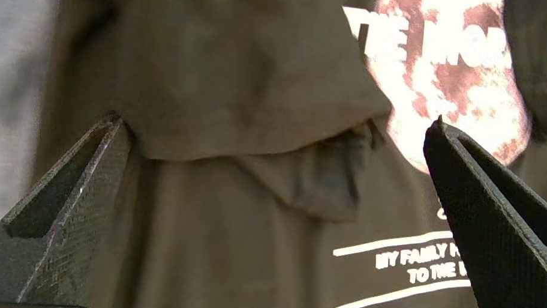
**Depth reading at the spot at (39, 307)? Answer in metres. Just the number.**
0.060

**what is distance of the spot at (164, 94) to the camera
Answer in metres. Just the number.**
0.119

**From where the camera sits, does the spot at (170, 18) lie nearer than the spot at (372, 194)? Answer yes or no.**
yes

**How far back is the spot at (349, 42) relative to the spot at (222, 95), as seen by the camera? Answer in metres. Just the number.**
0.036

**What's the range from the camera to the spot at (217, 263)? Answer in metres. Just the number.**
0.146

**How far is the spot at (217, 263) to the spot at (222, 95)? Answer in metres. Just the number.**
0.063

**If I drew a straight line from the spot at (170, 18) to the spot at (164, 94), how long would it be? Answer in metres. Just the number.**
0.023

